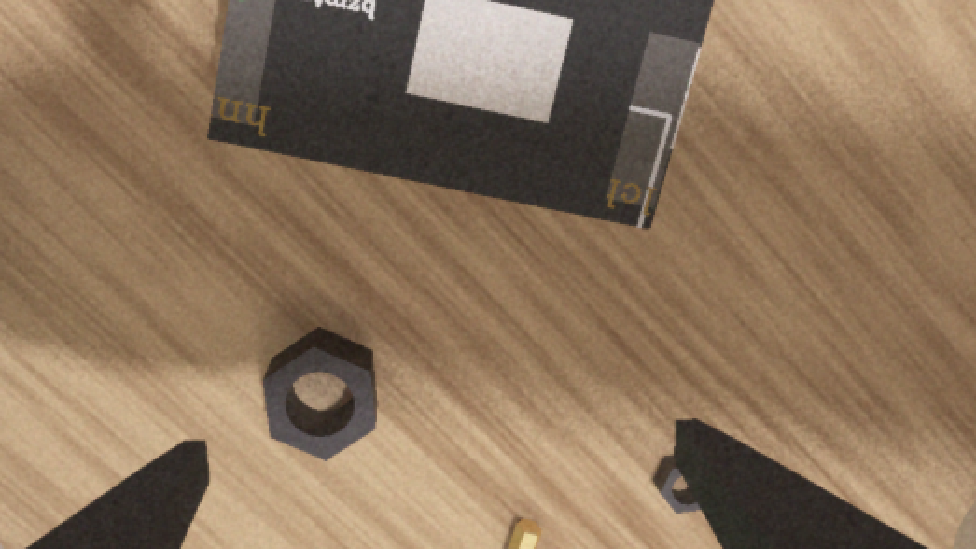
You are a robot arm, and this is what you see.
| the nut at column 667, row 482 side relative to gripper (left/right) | Right. |
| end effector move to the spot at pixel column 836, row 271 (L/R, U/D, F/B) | Right 12.6 centimeters / up 0.7 centimeters / forward 10.1 centimeters. |
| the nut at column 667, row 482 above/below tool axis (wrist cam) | Down 6.1 centimeters. |
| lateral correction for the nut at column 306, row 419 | Left 3.9 centimeters. |
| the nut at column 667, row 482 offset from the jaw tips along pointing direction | 9.3 centimeters. |
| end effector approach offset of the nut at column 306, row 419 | 9.0 centimeters. |
